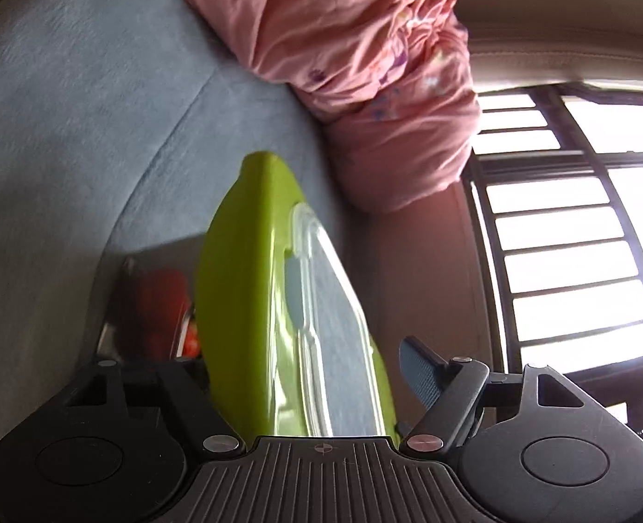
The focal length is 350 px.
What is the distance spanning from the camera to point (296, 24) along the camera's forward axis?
0.362 m

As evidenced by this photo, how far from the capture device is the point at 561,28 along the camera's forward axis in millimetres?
892

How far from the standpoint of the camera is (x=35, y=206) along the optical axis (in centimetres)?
16.4

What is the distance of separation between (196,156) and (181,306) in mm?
180

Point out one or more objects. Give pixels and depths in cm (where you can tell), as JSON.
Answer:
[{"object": "dark box", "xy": [136, 319], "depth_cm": 25.0}, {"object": "barred window", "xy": [577, 255]}, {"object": "clear inner panel", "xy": [340, 339]}]

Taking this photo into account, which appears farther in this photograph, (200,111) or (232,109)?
(232,109)

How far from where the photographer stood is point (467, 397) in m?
0.081

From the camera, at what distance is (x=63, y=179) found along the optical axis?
185 millimetres

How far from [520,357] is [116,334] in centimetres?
78.4

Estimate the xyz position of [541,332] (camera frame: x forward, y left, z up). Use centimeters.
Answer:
(71.0, -53.1, -17.2)

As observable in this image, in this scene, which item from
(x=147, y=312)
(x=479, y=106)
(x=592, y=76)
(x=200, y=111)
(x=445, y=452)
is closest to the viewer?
(x=445, y=452)

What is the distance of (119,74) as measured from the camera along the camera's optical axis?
8.95 inches

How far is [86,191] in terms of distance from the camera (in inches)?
8.13

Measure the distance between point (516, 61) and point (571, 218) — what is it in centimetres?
60.9

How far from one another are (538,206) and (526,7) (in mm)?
903

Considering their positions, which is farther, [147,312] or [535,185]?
[535,185]

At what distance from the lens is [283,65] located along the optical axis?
15.74 inches

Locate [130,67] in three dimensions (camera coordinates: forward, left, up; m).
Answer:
(0.239, 0.169, 0.172)
